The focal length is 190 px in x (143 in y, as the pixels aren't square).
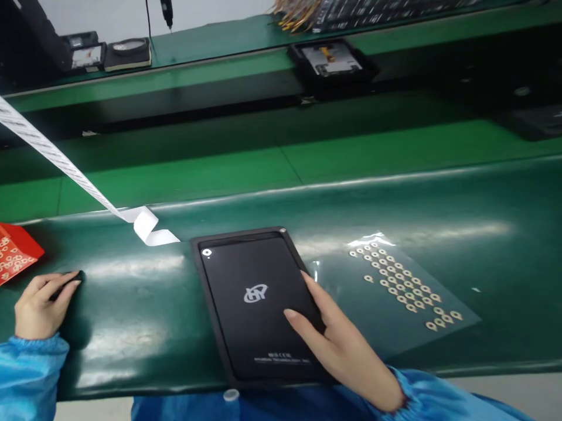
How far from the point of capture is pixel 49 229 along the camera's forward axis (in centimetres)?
19.7

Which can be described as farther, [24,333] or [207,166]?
[207,166]

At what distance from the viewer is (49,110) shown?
32.1 cm

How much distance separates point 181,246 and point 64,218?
256 millimetres

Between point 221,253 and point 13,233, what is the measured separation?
361 mm

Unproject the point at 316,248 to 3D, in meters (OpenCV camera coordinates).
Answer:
(0.051, 0.083, 0.381)

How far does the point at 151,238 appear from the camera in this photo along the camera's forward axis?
0.250 meters

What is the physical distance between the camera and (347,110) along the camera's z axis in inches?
22.36

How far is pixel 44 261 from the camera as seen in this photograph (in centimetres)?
17.8

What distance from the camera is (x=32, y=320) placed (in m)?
0.121

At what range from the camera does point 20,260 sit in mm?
156

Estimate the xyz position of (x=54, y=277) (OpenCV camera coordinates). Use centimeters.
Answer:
(-31.8, 14.4, 16.2)

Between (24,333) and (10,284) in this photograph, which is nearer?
(24,333)

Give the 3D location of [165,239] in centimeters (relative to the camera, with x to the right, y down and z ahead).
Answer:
(-16.7, 6.4, 26.2)

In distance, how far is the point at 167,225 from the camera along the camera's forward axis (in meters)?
0.293

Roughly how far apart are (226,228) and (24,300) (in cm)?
34.0

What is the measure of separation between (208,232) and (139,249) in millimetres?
131

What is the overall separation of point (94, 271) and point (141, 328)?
139 mm

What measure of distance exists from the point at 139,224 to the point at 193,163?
226 millimetres

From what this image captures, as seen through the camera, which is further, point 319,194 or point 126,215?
point 319,194

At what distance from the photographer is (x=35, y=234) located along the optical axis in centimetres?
18.3
